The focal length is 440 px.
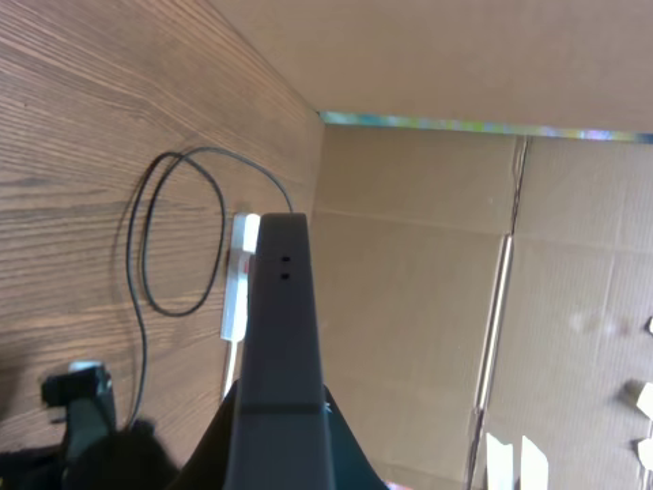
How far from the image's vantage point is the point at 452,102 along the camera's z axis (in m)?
0.830

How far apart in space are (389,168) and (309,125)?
20.9 cm

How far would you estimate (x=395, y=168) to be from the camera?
3.372ft

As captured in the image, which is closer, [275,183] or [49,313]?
[49,313]

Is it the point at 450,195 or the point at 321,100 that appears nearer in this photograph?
the point at 321,100

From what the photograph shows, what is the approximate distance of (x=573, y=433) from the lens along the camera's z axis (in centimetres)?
93.1

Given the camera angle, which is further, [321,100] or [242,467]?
[321,100]

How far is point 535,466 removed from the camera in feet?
3.111

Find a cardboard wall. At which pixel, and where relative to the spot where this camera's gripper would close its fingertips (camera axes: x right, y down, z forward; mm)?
(464, 272), offset (305, 27, 892)

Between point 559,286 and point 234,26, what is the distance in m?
0.788

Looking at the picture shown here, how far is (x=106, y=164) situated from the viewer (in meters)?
0.418

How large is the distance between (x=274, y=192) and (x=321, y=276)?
0.310 m

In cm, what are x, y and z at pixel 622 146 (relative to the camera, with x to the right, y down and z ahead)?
(57.5, -19.3, 91.2)

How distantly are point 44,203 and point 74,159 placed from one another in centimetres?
4.9

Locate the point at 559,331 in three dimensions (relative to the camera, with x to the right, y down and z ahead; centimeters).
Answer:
(47.0, 17.5, 93.8)

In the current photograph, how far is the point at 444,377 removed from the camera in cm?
99.6

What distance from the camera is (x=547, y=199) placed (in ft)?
3.102

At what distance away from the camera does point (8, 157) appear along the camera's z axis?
31.9 cm

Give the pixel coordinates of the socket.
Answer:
[238, 266]
